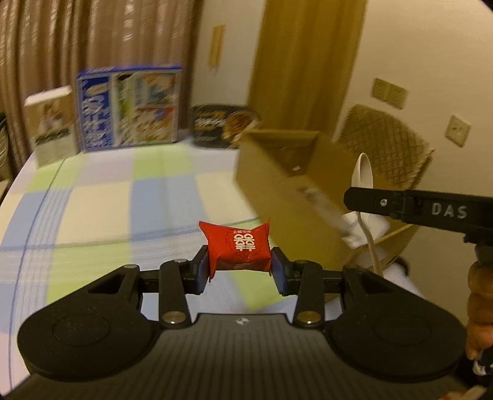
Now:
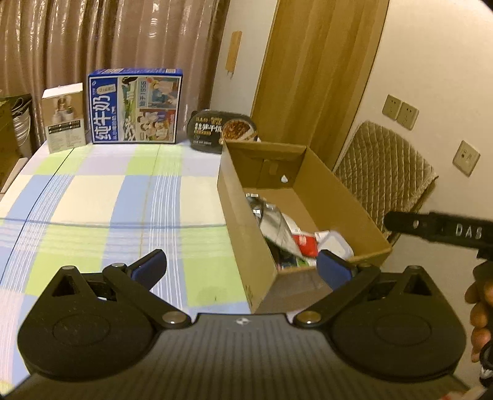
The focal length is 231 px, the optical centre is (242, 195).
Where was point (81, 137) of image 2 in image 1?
[71, 146]
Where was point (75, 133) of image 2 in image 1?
[63, 142]
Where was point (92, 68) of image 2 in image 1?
[67, 77]
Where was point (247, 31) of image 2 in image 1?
[231, 23]
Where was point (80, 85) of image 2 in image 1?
[68, 87]
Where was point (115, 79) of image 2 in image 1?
[107, 78]
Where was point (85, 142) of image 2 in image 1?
[76, 151]
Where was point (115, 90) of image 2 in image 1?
[108, 90]
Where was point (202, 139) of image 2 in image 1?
[205, 135]
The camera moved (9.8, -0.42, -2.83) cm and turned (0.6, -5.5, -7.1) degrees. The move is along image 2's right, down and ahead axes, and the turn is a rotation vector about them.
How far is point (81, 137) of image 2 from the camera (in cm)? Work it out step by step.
Same point in image 1: (71, 146)
Lens distortion: too large to triangulate
Depth ~ 56.5 cm
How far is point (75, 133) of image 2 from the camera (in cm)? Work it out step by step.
Same point in image 1: (63, 142)
Lens distortion: too large to triangulate
Depth ~ 54.2 cm
